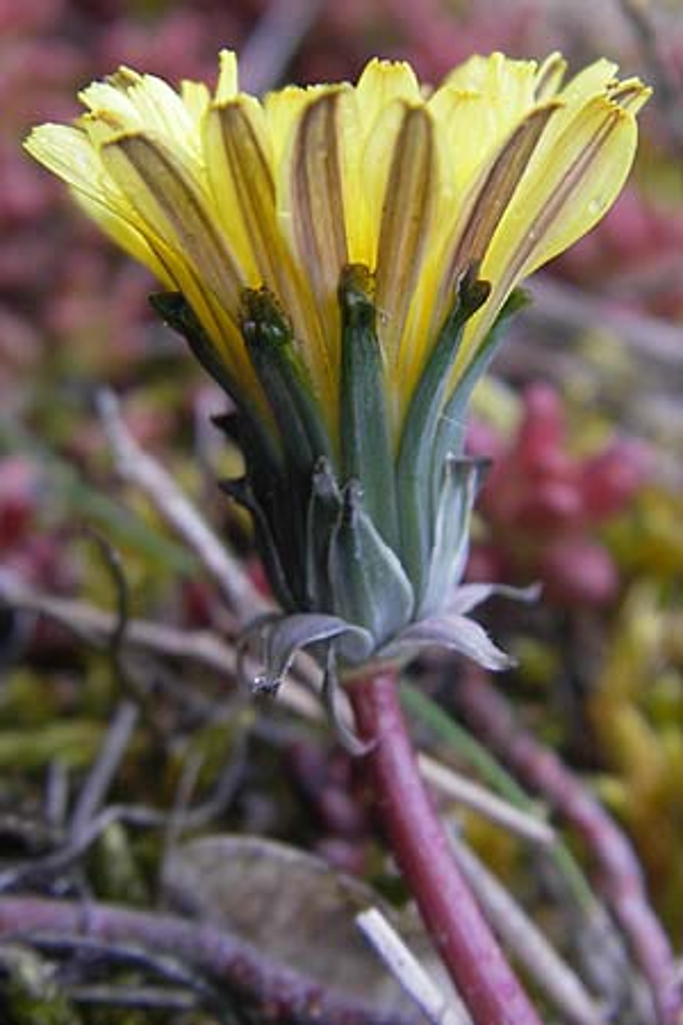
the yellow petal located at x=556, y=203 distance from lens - 0.075 m
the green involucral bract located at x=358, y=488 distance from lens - 0.077 m
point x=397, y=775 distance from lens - 0.082 m
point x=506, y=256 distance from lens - 0.076 m
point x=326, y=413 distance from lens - 0.077 m
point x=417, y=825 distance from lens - 0.081 m
